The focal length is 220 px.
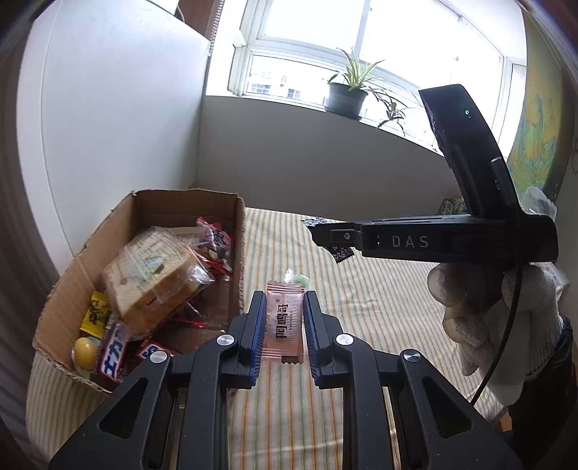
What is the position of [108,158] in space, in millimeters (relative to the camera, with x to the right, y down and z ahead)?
(-267, -123, 240)

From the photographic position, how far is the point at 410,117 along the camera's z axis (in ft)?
4.298

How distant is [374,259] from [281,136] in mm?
545

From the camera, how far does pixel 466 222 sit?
0.245ft

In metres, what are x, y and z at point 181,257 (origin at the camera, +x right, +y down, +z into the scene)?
(-0.084, 0.014, 0.168)

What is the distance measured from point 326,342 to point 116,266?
0.646ft

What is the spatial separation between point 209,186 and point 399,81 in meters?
1.481

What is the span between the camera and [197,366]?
62 mm

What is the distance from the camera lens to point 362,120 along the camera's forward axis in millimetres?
692

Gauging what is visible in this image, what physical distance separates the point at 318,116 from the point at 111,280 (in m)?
0.730

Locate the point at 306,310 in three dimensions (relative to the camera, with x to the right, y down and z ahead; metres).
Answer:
(0.011, 0.034, 0.105)

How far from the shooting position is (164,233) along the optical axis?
198mm

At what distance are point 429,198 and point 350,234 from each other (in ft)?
3.152

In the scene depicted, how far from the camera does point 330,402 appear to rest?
5.96 inches

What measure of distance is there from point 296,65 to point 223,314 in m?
1.512

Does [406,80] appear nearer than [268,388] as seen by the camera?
No

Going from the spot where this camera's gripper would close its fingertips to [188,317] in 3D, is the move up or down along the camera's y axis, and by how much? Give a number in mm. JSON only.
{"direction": "down", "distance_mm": 31}

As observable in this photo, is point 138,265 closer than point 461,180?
No

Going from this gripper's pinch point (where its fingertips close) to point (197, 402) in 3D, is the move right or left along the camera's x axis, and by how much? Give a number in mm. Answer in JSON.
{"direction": "left", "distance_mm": 25}

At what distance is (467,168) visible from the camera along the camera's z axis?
0.081 meters

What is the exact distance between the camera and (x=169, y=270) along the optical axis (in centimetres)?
15.7

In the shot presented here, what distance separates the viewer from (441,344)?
0.695 feet

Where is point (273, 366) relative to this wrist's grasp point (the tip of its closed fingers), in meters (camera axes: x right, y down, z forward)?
(-0.010, 0.075, 0.043)

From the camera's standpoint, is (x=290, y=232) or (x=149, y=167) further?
(x=149, y=167)

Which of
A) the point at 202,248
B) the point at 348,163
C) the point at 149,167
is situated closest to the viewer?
the point at 202,248

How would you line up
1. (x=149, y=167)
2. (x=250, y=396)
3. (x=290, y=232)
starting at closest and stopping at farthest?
(x=250, y=396) → (x=290, y=232) → (x=149, y=167)

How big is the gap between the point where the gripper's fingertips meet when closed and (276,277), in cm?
13.9
